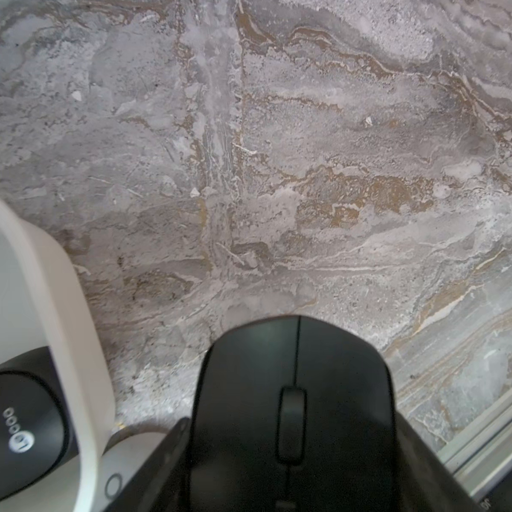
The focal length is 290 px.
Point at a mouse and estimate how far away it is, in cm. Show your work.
Location: (293, 440)
Edges: (192, 413), (394, 413)
Size in the image = 394 - 192 = 202 px
True size ~ 5.3 cm
Distance from the camera = focal length * true size / size in the image = 290 * 5.3 / 202 = 7.6 cm
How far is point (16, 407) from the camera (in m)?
0.138
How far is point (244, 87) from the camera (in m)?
0.200
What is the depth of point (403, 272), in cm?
23.0
